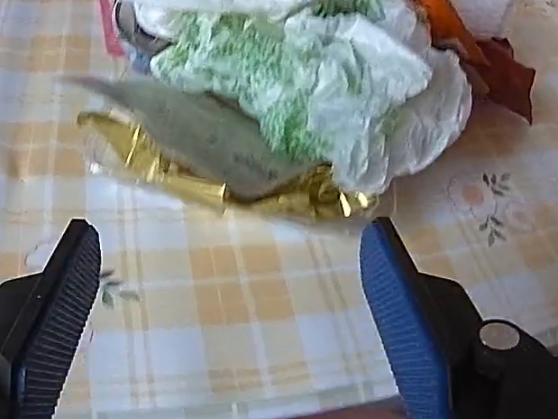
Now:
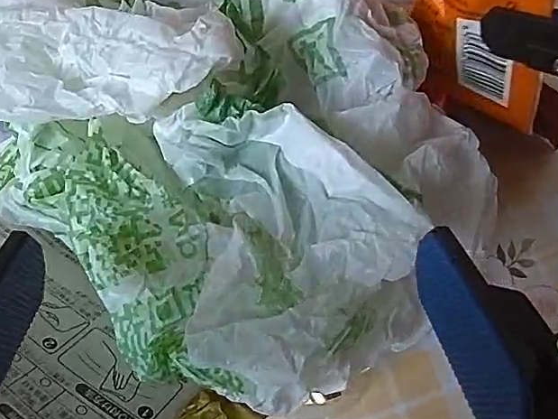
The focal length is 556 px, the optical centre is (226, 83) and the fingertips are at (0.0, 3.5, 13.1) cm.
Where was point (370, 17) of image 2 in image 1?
out of view
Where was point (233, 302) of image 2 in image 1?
[332, 92]
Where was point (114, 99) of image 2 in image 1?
[268, 3]
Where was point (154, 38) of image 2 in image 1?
out of view
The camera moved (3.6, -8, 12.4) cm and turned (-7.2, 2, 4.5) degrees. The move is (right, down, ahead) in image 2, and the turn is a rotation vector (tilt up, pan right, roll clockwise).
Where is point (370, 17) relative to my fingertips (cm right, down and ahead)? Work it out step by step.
Same point in image 1: out of view, so can't triangulate
Depth: about 17.9 cm
Right of the camera: about 4.8 cm
Down from the camera: about -2.2 cm
Offset = (right, down, depth) - fingertips = (4.8, -2.2, 17.9) - (0.0, 3.5, 13.1) = (4.8, -5.7, 4.8) cm
Is that point where the fingertips would close? no
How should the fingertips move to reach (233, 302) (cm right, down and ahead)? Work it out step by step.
Same point in image 1: (332, 92)
Lens distortion: significant, but it mostly cancels in the depth
With the camera's turn undone = (332, 92) rotated by (7.2, -2, -4.5) degrees = (310, 14)
Parallax in y = 14 - 302 = -288 px
Pixels from centre = 14 - 83 = -69 px
Depth = (focal length * move down - pixels from centre * move ahead) / parallax = (556 * (-8) - (-69) * 12.4) / (-288) = (-4448 - (-855.6)) / (-288) = -3592.4 / (-288) = 12.5 cm
Right of the camera: about 0.2 cm
Down from the camera: about 5.2 cm
Offset = (right, down, depth) - fingertips = (0.2, 5.2, 12.5) - (0.0, 3.5, 13.1) = (0.2, 1.7, -0.6) cm
Is that point where the fingertips would close? maybe
